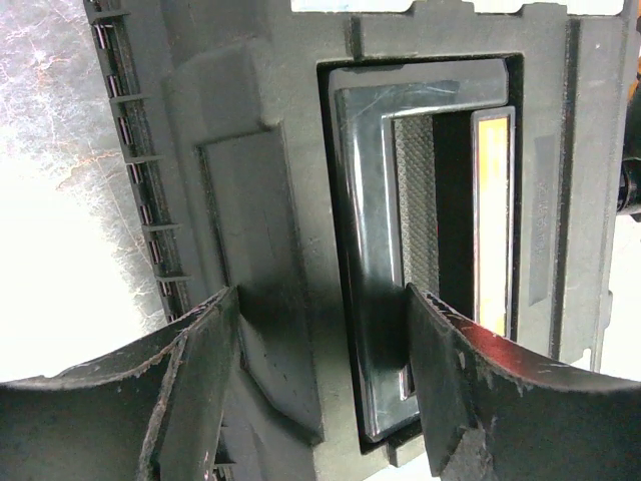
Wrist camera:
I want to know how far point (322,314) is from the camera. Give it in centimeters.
That's 12.6 centimeters.
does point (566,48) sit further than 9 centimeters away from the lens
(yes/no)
Yes
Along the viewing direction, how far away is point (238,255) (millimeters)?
The depth is 143 millimeters.
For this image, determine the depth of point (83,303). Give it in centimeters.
It's roughly 27.0 centimeters from the lens.
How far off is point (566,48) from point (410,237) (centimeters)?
Best guess: 9.0 centimeters.
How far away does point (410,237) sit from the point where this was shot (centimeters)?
It's 14.3 centimeters away.
